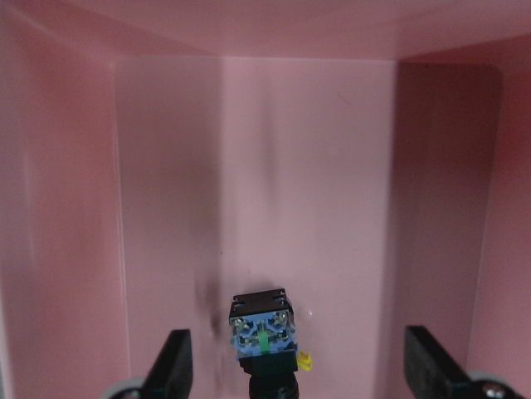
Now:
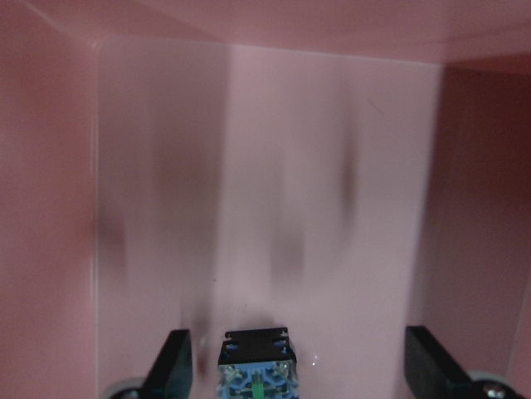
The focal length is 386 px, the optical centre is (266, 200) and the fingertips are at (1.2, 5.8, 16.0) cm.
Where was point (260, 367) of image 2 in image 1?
[263, 317]
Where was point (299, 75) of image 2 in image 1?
[279, 78]
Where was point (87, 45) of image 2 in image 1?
[105, 66]
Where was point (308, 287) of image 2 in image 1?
[299, 253]
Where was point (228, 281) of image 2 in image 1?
[233, 253]
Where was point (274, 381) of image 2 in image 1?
[275, 328]
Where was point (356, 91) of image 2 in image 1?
[328, 87]
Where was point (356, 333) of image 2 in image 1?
[342, 289]
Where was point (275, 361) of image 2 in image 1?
[275, 311]
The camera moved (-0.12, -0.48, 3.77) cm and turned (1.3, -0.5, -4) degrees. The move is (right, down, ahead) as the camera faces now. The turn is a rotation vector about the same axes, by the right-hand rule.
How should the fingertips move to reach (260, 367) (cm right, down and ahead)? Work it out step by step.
In image 1: (263, 317)
Lens distortion: small
With the camera's turn undone = (263, 317) rotated by (-1.3, 0.5, 4) degrees = (258, 326)
Shift in y = 326 - 367 = -41 px
Pixels from centre = 326 - 200 = 126 px
Depth = (focal length · move down - pixels from centre · move ahead) / shift = (386 · (-0.48) - 126 · 3.77) / (-41) = (-185.28 - 475.02) / (-41) = -660.3 / (-41) = 16.1 cm
Right of the camera = (x - centre x) · depth / focal length = (260 - 266) · 16.1 / 386 = -0.3 cm
Down from the camera = (y - centre y) · depth / focal length = (367 - 200) · 16.1 / 386 = 7.0 cm
Offset = (right, down, depth) - fingertips = (-0.3, 7.0, 16.1) - (1.2, 5.8, 16.0) = (-1.5, 1.2, 0.1) cm
Between the fingers? maybe
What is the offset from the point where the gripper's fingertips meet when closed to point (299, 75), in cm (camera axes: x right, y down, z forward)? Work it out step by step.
In image 1: (279, 78)
Lens distortion: small
With the camera's turn undone = (279, 78) rotated by (-1.3, 0.5, 4) degrees = (290, 89)
Shift in y = 89 - 75 = 14 px
Pixels from centre = 89 - 200 = -111 px
Depth = (focal length · move down - pixels from centre · move ahead) / shift = (386 · (-0.48) - (-111) · 3.77) / 14 = (-185.28 - (-418.47)) / 14 = 233.19 / 14 = 16.7 cm
Right of the camera = (x - centre x) · depth / focal length = (299 - 266) · 16.7 / 386 = 1.4 cm
Down from the camera = (y - centre y) · depth / focal length = (75 - 200) · 16.7 / 386 = -5.4 cm
Offset = (right, down, depth) - fingertips = (1.4, -5.4, 16.7) - (1.2, 5.8, 16.0) = (0.2, -11.2, 0.7) cm
Between the fingers? no
